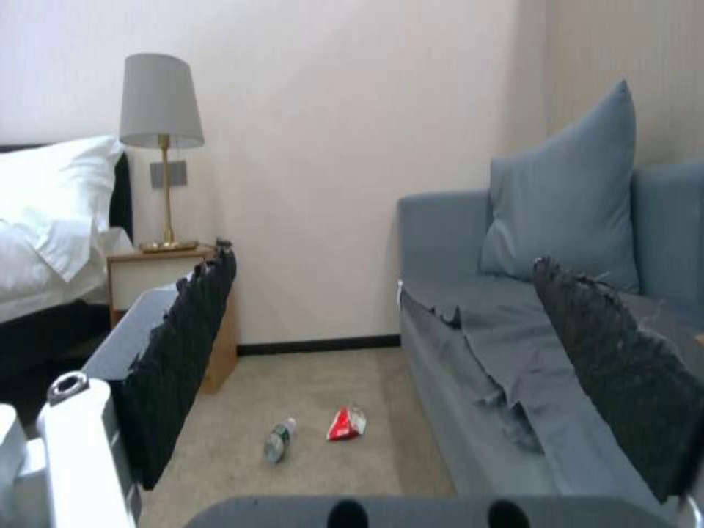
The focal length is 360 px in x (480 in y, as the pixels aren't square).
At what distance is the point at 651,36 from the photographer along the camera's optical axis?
1124 mm

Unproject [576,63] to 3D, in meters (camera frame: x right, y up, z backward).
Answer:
(0.960, 0.654, -1.522)

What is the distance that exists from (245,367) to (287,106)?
3.215ft

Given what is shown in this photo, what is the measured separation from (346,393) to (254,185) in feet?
3.031

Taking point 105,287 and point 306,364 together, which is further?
point 306,364

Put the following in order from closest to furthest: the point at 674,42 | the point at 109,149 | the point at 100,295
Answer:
the point at 674,42
the point at 100,295
the point at 109,149

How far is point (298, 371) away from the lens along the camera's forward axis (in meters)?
1.614

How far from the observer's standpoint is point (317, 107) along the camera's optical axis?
5.828 ft

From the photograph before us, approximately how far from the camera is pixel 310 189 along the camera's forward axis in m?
1.810

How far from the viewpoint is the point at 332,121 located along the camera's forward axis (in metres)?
1.785

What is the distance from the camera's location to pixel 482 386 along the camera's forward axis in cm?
59.2

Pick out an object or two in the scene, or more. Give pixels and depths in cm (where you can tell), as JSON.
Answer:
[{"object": "small clear bottle", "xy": [279, 440]}, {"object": "red-and-white packet", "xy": [347, 422], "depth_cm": 115.5}]

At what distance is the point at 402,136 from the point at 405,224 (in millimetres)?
360

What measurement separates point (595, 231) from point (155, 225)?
1888mm

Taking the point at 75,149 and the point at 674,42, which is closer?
the point at 674,42

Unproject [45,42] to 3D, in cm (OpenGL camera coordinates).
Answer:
(-146.6, 79.8, -168.9)

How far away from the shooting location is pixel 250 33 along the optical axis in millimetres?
1727

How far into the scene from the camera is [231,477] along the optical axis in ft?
3.173
